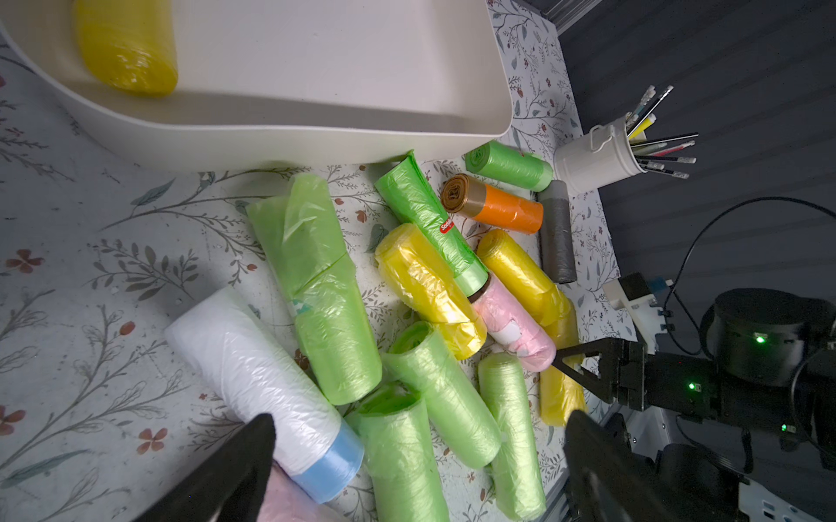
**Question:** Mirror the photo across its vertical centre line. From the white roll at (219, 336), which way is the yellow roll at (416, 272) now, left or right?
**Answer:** left

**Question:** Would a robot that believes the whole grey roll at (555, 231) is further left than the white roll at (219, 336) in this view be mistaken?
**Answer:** yes

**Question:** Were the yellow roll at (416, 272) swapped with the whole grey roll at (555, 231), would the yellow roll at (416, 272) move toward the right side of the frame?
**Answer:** yes

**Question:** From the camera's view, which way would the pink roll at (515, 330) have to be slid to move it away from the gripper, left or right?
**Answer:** right

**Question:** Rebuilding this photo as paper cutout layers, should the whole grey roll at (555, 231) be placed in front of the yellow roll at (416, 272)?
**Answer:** no

